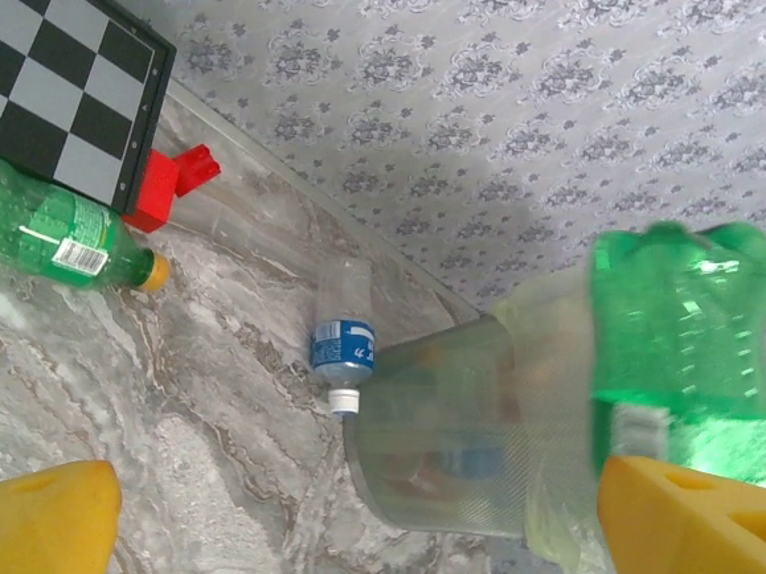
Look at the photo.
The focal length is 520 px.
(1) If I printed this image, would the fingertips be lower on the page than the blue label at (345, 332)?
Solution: yes
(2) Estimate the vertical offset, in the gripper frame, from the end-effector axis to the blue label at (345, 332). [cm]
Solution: down: 18.9 centimeters
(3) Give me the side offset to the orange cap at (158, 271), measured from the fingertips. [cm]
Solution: left: 15.2 centimeters
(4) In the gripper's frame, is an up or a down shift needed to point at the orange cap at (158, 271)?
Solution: down
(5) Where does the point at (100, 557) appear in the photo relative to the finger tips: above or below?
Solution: below
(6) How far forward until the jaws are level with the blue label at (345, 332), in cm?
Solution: approximately 38.5 centimeters
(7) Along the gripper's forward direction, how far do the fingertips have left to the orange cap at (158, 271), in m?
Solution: approximately 0.296 meters
